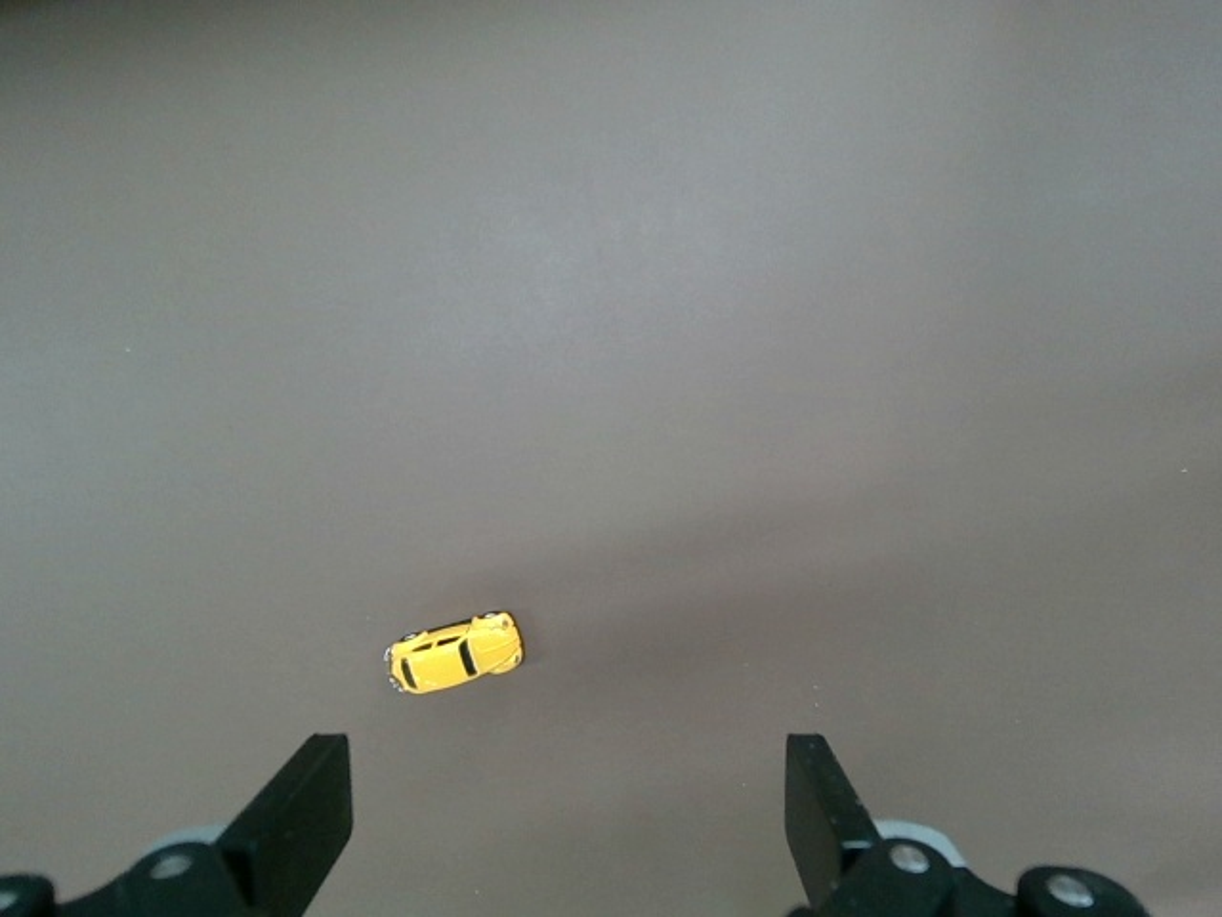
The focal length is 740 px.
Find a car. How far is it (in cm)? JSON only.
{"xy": [443, 658], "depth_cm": 58.1}
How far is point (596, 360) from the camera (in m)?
0.578
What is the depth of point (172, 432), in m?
0.588
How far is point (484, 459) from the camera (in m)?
0.590
